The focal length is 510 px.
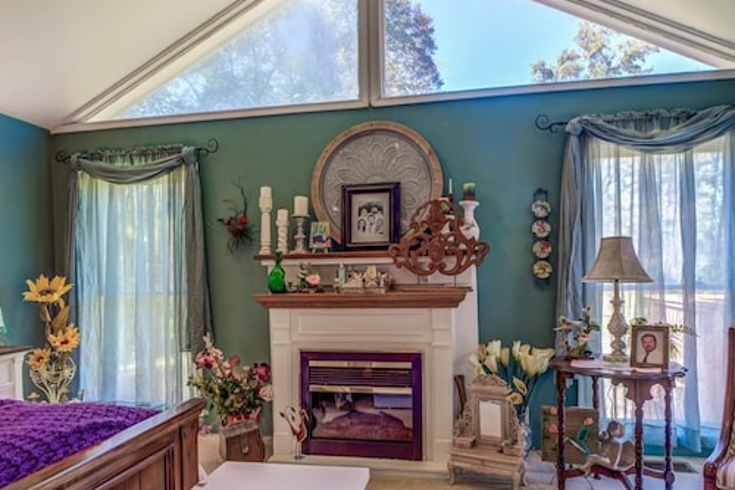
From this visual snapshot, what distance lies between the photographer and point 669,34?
3.24 metres

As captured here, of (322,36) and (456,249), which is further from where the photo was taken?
(322,36)

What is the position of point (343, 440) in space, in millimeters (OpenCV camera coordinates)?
(-155, 1264, 3291)

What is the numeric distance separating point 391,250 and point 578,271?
4.02 feet

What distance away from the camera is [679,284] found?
10.5 feet

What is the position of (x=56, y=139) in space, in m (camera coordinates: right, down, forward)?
(-2.60, -0.89, 4.29)

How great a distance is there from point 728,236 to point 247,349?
339cm

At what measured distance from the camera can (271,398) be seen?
11.0 feet

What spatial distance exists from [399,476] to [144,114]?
3.35 m

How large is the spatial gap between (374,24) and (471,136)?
1.09 metres

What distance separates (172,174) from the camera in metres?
3.98

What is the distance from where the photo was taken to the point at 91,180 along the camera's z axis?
13.6ft

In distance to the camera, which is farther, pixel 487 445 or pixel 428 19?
pixel 428 19

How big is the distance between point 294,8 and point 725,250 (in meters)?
3.45

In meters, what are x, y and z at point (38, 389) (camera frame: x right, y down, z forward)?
(-2.58, 1.13, 4.06)

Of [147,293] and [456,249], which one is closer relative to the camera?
[456,249]

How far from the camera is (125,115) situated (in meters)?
4.19

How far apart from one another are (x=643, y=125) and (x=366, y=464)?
2.81 m

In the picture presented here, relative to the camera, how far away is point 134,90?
4.13 m

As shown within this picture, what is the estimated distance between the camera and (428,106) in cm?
363

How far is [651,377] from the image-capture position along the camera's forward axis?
2478mm
